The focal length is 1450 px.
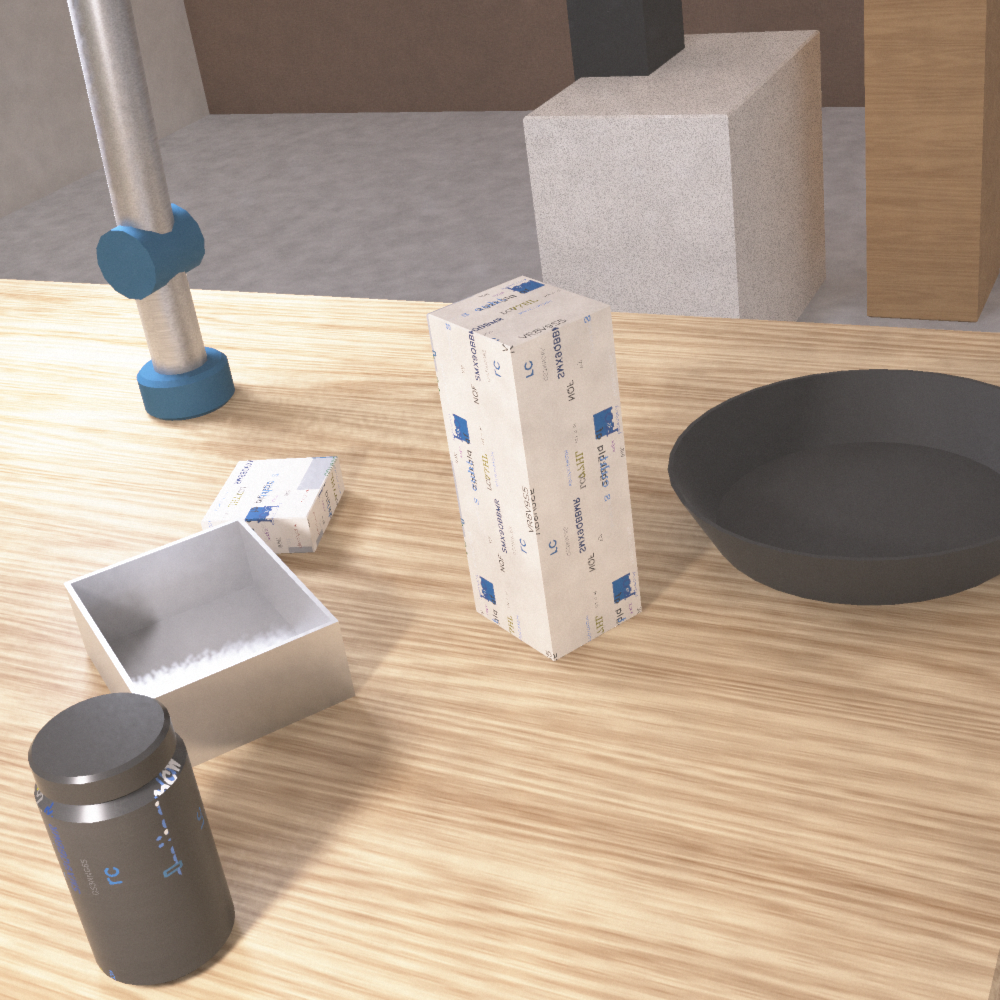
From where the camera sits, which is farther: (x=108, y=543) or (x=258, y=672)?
(x=108, y=543)

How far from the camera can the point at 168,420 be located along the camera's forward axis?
116.4 cm

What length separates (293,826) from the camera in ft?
2.350

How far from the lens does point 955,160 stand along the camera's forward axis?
2.511 meters

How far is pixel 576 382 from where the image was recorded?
29.48 inches

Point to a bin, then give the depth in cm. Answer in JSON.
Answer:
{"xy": [209, 627], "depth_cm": 88.1}

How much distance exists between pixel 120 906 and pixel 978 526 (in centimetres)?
53.5

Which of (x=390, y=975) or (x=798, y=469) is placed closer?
(x=390, y=975)

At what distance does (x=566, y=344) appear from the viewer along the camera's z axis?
0.736 meters

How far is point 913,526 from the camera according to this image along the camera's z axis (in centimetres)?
87.2

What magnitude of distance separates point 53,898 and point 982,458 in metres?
0.611

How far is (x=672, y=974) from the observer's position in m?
0.604

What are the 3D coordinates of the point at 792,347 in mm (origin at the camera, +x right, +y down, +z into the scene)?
(227, -119, 1127)

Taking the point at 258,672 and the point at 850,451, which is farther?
the point at 850,451

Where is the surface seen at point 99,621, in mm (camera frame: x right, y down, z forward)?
(-241, 73, 874)

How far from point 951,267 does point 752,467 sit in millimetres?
1815

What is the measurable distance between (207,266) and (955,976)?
3.148 meters

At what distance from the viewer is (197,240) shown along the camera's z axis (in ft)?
3.708
